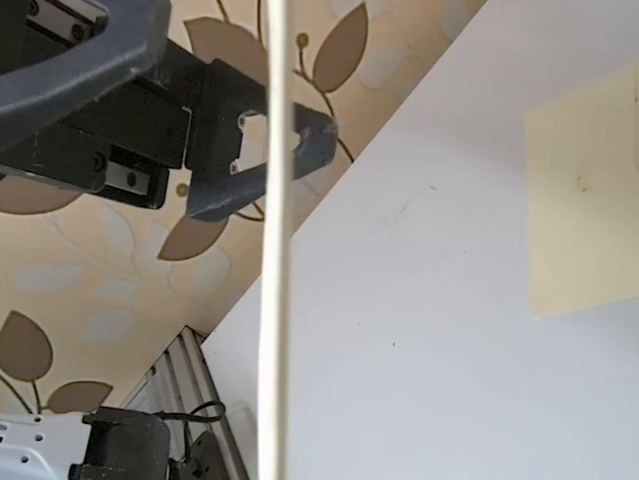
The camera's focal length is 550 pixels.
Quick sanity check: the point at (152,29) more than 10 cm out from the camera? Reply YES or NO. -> YES
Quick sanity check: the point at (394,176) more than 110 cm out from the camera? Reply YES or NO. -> NO
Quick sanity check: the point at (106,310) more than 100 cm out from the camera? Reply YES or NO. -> NO
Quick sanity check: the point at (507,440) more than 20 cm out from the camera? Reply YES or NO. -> YES
